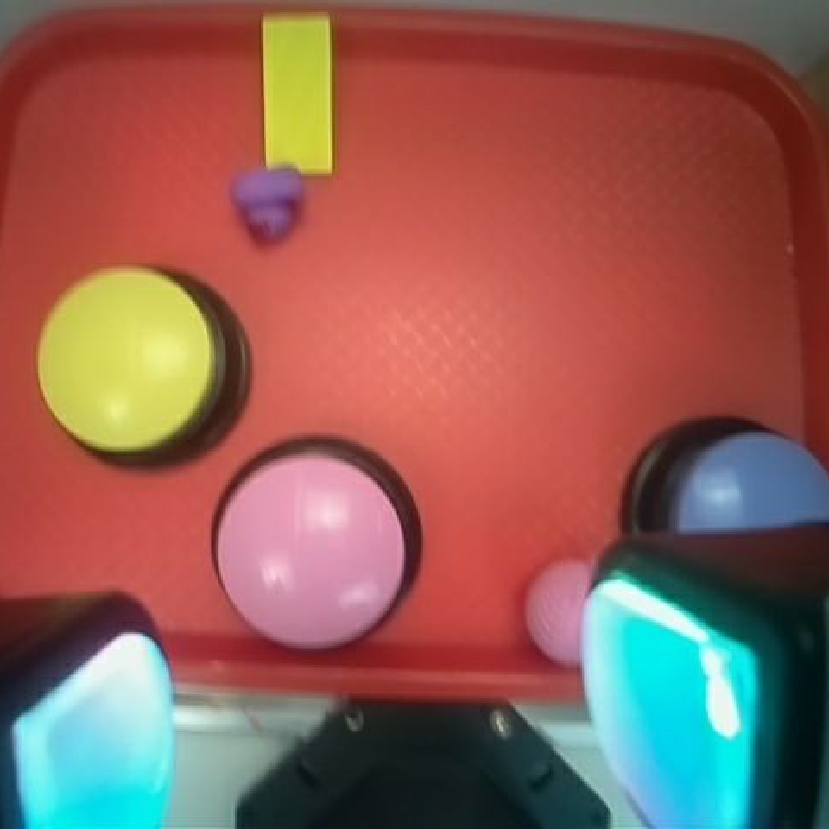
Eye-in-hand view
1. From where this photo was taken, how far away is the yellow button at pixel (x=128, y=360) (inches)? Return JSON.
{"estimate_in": 8.2}
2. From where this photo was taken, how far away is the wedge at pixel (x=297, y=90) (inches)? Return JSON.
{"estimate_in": 9.4}
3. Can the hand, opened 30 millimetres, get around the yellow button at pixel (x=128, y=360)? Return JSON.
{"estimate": false}
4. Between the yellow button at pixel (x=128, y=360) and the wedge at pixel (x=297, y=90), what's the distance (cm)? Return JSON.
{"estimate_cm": 13.6}
